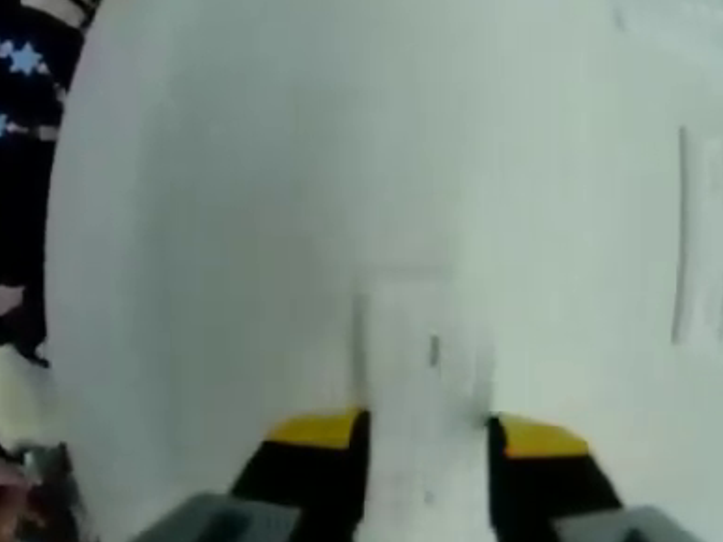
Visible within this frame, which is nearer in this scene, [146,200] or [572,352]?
[572,352]

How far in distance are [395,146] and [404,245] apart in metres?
0.037

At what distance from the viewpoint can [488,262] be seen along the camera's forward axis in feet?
0.458

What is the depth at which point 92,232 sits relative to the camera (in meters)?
0.163

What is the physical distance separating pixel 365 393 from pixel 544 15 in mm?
175

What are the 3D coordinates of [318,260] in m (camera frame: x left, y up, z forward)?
(0.016, 0.004, 0.148)

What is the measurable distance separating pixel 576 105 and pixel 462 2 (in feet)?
0.217

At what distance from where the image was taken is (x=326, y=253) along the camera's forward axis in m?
0.147

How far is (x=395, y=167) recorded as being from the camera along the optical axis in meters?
0.142

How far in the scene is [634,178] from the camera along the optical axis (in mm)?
129

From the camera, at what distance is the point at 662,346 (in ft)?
0.431

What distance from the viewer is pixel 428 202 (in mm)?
141

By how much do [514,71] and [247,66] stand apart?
0.113 metres

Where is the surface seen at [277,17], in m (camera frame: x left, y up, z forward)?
(0.042, 0.110, 0.146)

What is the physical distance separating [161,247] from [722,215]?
25.5cm

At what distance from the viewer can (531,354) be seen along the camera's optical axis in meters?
0.139

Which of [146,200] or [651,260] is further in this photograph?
[146,200]

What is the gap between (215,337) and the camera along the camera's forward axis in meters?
0.156

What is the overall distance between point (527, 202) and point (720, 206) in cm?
10.2

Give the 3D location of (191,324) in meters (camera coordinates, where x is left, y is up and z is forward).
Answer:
(0.073, -0.024, 0.157)

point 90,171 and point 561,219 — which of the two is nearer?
point 561,219
